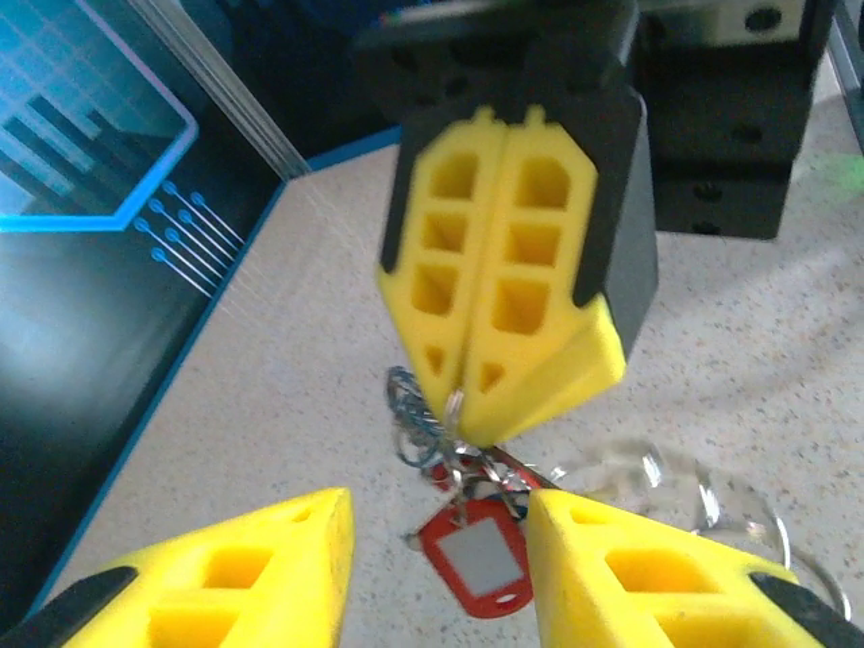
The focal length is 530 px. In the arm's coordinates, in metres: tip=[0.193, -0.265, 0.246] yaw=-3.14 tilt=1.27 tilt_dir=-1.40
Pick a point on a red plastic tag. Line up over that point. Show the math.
Red plastic tag: pixel (478, 556)
Going straight down, the gripper lands at: (506, 569)
Gap right in the picture ≈ -0.006 m
Gap up in the picture ≈ 0.003 m
Picture right, in the arm's axes = (cos(yaw), sin(yaw)) = (cos(-3.14), sin(-3.14)) = (-1.000, -0.002)
Picture up, in the arm's axes = (-sin(yaw), cos(yaw)) = (0.002, -1.000)
Move = gap right × picture right + gap up × picture up = -0.006 × (-1.000, -0.002) + 0.003 × (0.002, -1.000) = (0.006, -0.003) m
New position = tip + move = (0.193, -0.265) + (0.006, -0.003) = (0.199, -0.268) m
Distance to move = √(0.006² + (-0.003)²) = 0.007 m
Lined up before the move (within 0.02 m)? 0.007 < 0.02, so yes
